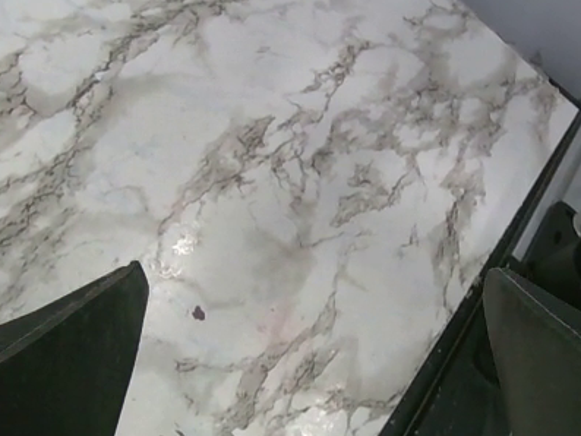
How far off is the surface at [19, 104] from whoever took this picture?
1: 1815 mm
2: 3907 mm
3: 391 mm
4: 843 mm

3

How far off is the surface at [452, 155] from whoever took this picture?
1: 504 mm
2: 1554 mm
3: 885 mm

1

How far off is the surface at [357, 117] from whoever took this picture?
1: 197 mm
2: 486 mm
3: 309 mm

2

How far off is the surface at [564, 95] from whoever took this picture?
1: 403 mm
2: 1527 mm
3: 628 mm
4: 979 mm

3

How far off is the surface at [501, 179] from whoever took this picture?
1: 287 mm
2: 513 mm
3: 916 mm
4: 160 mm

2

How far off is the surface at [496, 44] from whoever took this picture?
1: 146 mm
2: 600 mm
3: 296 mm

2

